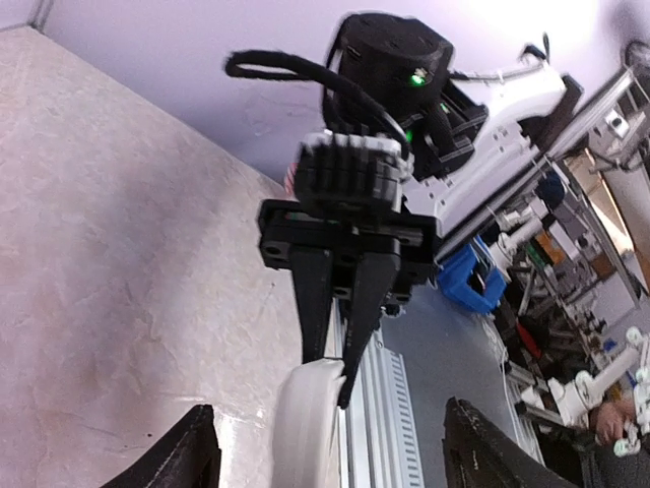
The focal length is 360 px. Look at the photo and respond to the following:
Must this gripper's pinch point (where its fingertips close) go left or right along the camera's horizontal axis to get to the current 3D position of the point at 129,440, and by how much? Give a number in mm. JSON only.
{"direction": "left", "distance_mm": 143}

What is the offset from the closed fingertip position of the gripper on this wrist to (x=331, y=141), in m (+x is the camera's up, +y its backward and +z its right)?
(0.084, -0.020, 0.001)

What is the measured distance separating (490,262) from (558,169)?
0.32 metres

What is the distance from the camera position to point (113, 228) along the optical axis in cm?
32.1

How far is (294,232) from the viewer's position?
0.619 feet

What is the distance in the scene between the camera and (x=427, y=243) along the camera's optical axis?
7.49 inches

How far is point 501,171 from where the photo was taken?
689mm

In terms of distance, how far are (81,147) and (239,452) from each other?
0.38m

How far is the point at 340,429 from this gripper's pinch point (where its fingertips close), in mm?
288

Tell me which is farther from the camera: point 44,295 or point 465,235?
point 465,235

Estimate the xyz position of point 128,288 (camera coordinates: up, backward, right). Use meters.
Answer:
(-0.040, -0.293, -0.180)

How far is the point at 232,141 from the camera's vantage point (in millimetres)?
652

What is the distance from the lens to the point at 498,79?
0.30 metres

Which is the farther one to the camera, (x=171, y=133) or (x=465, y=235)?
(x=465, y=235)

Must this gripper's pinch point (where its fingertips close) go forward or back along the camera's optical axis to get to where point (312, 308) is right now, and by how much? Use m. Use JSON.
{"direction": "forward", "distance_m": 0.080}

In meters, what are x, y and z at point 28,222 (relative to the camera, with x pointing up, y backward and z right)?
(0.021, -0.249, -0.272)

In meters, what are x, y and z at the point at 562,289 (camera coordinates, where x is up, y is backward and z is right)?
(-0.489, -3.349, 2.600)

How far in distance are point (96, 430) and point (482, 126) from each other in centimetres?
39.0

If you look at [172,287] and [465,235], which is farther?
[465,235]

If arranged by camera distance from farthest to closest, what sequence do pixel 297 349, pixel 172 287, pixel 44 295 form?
pixel 297 349 → pixel 172 287 → pixel 44 295

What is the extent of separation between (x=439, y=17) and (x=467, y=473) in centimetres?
65.5

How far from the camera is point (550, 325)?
125.00 inches

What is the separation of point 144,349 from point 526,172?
754mm

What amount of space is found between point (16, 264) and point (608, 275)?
4.15 m

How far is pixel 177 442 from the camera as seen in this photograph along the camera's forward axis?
2.76 inches

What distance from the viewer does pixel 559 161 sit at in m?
0.60

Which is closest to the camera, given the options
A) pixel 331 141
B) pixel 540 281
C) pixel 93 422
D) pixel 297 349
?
pixel 331 141
